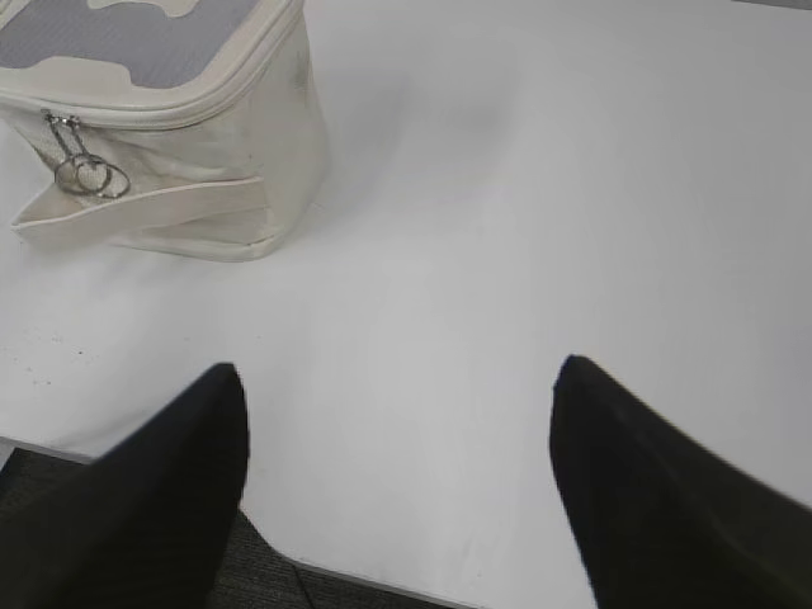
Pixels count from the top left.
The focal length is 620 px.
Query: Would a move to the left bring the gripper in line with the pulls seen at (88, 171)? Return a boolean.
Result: true
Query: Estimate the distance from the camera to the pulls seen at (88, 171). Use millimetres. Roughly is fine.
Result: around 354 millimeters
